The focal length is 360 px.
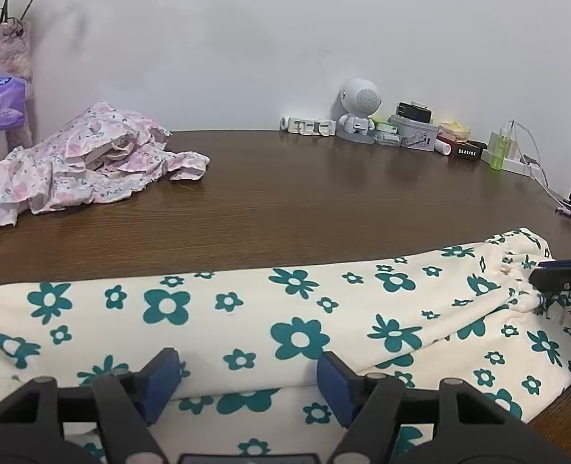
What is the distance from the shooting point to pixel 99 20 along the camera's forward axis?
19.38 inches

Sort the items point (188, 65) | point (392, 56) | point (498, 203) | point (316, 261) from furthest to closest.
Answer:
point (392, 56), point (188, 65), point (498, 203), point (316, 261)

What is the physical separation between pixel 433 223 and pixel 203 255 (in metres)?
0.26

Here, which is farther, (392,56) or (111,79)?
(392,56)

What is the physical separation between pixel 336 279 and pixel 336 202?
16.6 cm

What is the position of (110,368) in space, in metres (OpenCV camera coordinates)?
(-0.084, 0.064, 0.146)

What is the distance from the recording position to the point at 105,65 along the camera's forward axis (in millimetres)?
537

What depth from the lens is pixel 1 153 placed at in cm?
38.4

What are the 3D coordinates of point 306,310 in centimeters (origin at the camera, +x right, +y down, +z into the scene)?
(1.2, 4.4, 19.8)

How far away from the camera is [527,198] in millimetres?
599

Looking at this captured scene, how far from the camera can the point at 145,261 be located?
242 mm

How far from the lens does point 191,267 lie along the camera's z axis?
24.2 centimetres

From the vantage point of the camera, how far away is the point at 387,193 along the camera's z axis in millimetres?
442

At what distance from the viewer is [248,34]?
605 millimetres

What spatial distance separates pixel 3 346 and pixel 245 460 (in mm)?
149

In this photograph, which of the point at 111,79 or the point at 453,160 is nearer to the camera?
the point at 111,79

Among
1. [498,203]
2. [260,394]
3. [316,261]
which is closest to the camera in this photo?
[260,394]

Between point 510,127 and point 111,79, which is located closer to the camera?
point 111,79

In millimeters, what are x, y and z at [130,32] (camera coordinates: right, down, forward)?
(-266, -374, 526)

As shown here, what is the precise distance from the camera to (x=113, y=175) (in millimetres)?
363

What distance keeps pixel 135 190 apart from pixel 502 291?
1.150ft

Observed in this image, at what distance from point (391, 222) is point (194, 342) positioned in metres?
0.26

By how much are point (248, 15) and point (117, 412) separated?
69.5cm
